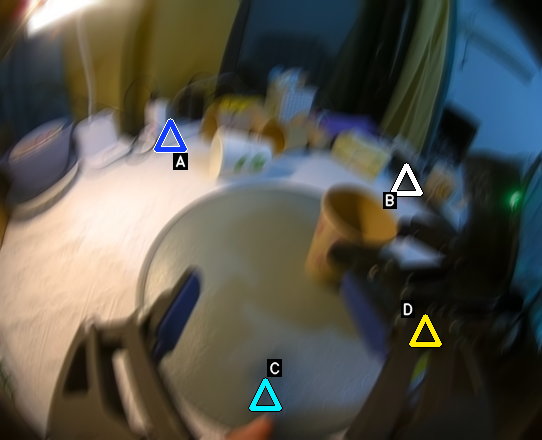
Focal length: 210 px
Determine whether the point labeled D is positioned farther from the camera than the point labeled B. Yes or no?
no
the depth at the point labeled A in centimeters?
34.0 centimeters
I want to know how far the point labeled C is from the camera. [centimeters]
11.8 centimeters
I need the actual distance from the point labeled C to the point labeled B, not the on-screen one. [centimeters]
50.8 centimeters
